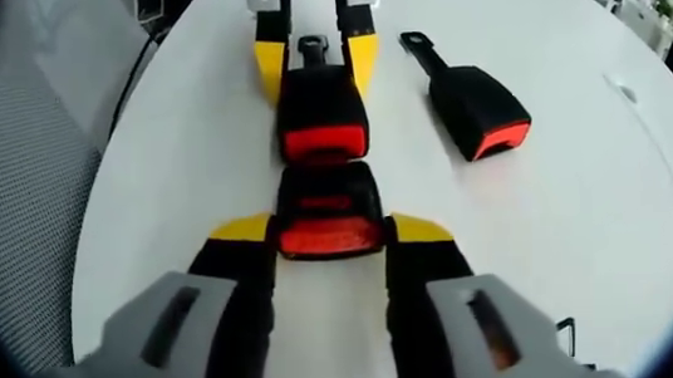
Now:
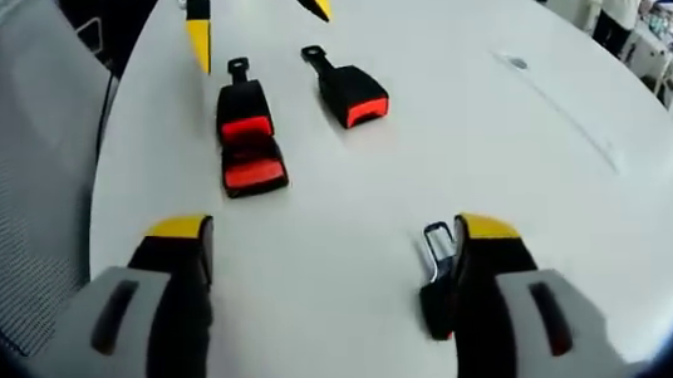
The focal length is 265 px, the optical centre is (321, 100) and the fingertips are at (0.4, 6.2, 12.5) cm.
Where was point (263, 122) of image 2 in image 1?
[353, 135]
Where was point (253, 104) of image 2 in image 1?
[337, 104]
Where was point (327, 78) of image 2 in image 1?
[442, 83]
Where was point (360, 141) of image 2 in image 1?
[486, 180]
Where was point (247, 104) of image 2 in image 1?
[329, 103]
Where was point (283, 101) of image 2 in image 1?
[375, 95]
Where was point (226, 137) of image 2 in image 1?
[291, 152]
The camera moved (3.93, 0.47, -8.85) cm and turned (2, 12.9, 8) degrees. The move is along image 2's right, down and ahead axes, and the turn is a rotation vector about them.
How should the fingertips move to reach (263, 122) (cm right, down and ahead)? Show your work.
Same point in image 1: (353, 135)
Lens distortion: small
Without the rotation = (353, 135) rotated by (-2, -12.9, -8) degrees = (299, 144)
Shift in x = 299 - 263 = 36 px
Pixels from centre = 299 - 321 = -22 px
Depth = (focal length * move right - pixels from centre * move ahead) / shift = (265 * 3.93 - (-22) * (-8.85)) / 36 = (1041.45 - 194.7) / 36 = 846.75 / 36 = 23.5 cm
Right of the camera ≈ -5.3 cm
Down from the camera ≈ 2.0 cm
From the fingertips = (right, down, depth) - fingertips = (-5.3, 2.0, 23.5) - (0.4, 6.2, 12.5) = (-5.7, -4.2, 11.0) cm
Would closing now pinch that exact spot? no
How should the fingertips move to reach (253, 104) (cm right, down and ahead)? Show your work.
Same point in image 1: (337, 104)
Lens distortion: too large to triangulate
Depth ≈ 23.7 cm
Right of the camera ≈ -6.3 cm
Down from the camera ≈ 0.4 cm
From the fingertips = (right, down, depth) - fingertips = (-6.3, 0.4, 23.7) - (0.4, 6.2, 12.5) = (-6.7, -5.8, 11.2) cm
Would closing now pinch that exact spot? no
